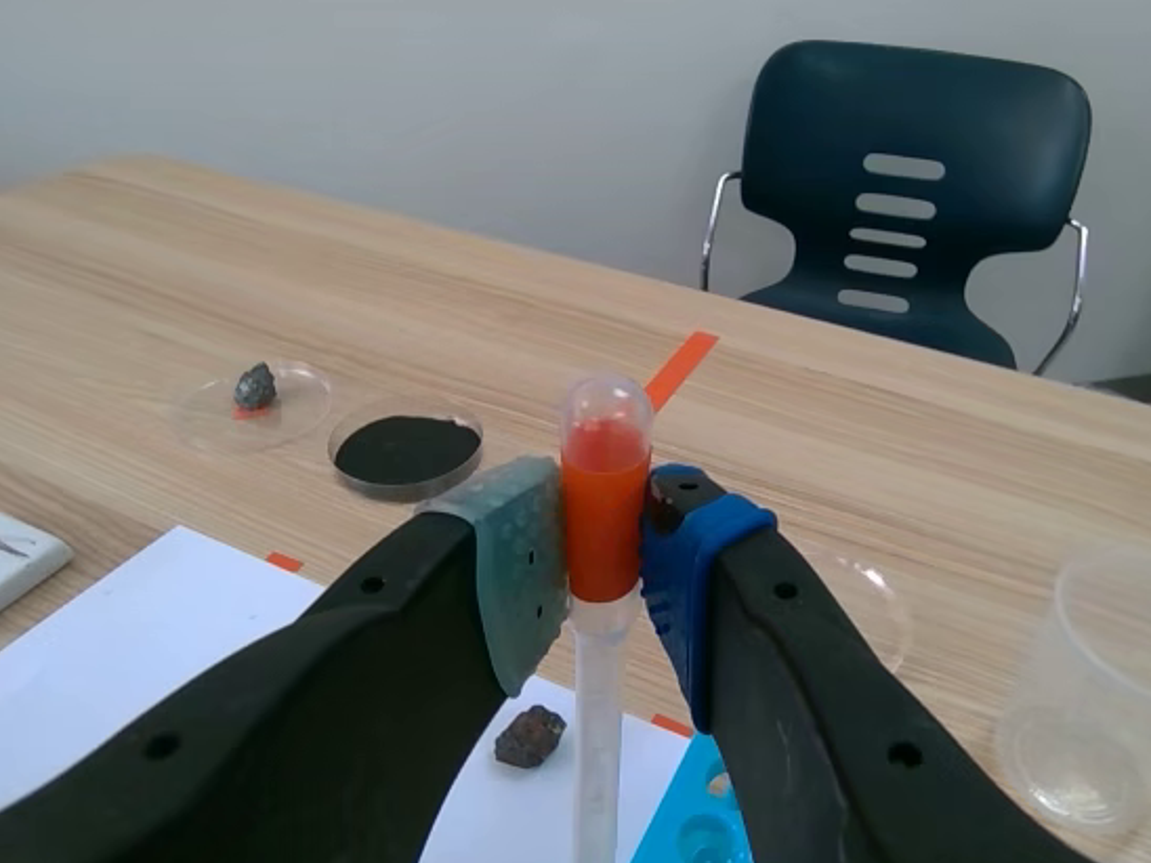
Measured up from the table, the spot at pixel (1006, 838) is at 26.2 cm.
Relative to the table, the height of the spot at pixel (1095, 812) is 1.9 cm.
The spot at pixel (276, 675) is 25.7 cm above the table.
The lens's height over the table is 31.5 cm.
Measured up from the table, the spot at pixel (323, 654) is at 25.6 cm.
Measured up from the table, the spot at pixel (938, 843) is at 26.2 cm.
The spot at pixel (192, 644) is 0.0 cm above the table.
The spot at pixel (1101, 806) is 2.3 cm above the table.
